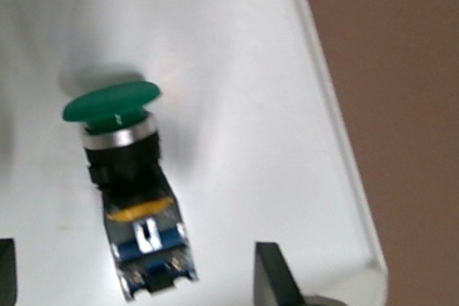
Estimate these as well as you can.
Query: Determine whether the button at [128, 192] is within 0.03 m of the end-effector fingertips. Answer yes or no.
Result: no
